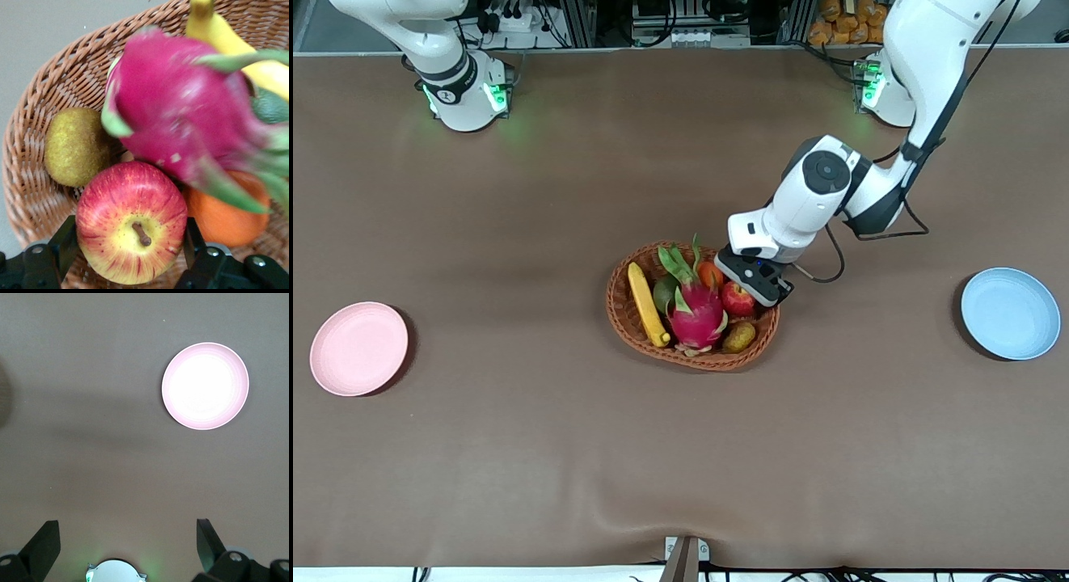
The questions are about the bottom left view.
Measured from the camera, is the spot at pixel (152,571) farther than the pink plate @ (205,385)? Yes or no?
Yes
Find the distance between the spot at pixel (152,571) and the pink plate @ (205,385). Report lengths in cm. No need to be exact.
It's about 58 cm.
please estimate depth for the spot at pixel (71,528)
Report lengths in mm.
It's 690 mm away.
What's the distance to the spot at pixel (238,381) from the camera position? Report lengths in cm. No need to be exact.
Depth: 54 cm.
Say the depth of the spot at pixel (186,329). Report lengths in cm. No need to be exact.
Maybe 53 cm.
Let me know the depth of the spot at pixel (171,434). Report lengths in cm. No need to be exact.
59 cm, roughly.
